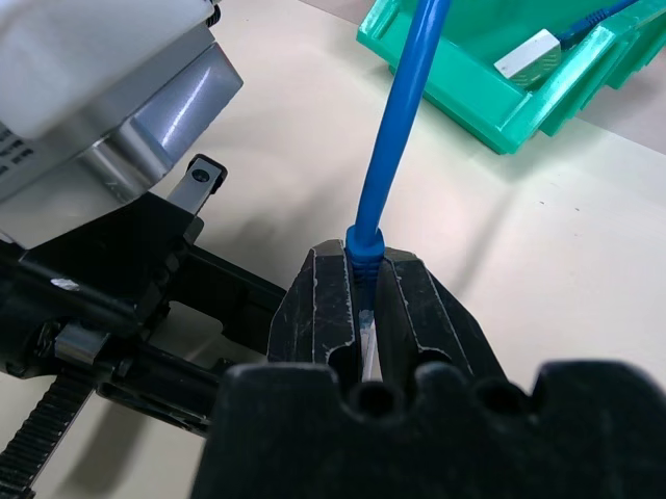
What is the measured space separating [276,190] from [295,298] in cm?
11.6

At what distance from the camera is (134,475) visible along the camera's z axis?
0.12 meters

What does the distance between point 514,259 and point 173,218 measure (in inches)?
5.87

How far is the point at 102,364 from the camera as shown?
3.96 inches

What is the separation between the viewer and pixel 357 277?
0.10m

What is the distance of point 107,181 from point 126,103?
0.045 ft

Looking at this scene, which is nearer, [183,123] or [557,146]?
[183,123]

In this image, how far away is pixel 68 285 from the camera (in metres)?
0.10

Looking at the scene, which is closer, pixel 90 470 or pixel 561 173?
pixel 90 470

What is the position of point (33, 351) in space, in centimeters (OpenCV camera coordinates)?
(-7.2, 2.5, 10.0)

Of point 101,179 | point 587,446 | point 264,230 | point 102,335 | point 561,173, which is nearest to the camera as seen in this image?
point 587,446

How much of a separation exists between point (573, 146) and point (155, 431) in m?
0.27

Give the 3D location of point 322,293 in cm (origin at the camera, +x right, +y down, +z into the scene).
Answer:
(-0.1, 0.9, 8.0)

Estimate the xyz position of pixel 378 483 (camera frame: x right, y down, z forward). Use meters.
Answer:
(0.006, 0.026, 0.046)

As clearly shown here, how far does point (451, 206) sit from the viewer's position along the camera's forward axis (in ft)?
0.67

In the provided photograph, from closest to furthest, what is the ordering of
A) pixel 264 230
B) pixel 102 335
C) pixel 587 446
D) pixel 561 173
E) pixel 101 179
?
pixel 587 446 < pixel 101 179 < pixel 102 335 < pixel 264 230 < pixel 561 173

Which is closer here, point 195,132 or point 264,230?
point 195,132

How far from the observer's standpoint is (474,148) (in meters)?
0.24

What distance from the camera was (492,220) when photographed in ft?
0.67

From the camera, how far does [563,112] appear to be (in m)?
0.22

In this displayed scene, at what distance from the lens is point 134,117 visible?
69 millimetres

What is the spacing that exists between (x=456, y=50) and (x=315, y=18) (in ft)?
0.40

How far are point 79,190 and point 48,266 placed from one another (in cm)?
3.5
